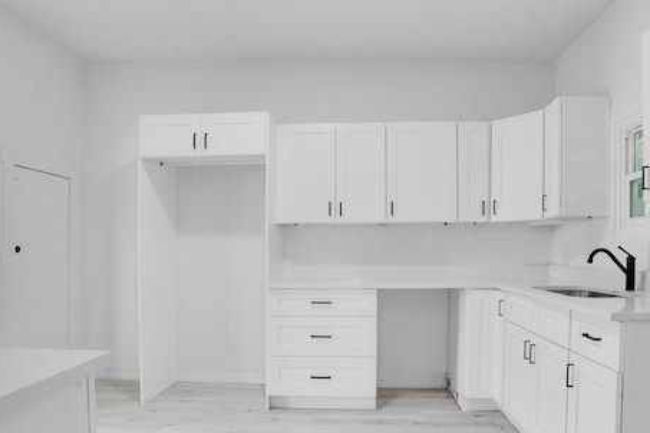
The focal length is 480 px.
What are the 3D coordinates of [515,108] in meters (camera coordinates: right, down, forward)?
(1.64, -0.93, 4.27)

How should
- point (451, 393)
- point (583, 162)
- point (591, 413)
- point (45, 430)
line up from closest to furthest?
1. point (45, 430)
2. point (591, 413)
3. point (583, 162)
4. point (451, 393)

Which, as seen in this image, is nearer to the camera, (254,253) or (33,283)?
(33,283)

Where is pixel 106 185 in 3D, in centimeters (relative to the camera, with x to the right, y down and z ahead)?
(-198, -28, 428)

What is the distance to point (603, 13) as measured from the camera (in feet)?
11.3

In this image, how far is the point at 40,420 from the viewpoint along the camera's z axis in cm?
105

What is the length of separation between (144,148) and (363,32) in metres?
1.91

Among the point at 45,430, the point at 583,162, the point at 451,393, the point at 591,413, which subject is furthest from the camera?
the point at 451,393

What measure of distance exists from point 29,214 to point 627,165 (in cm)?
417

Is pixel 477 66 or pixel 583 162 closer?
pixel 583 162

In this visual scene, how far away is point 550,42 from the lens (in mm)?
3911

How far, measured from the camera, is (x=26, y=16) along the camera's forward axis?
347 cm

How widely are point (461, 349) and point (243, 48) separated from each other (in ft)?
9.80

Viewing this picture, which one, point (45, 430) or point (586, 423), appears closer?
point (45, 430)

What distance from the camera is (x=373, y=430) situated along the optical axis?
314 centimetres

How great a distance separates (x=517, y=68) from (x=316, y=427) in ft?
11.1

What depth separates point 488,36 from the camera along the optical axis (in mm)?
3822

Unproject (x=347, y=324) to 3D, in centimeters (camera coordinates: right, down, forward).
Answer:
(17, 81, 357)

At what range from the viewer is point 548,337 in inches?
100

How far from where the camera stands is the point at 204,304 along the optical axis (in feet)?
13.8

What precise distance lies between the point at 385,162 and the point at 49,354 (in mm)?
2986

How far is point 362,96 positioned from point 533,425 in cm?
284

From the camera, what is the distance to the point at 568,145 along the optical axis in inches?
130
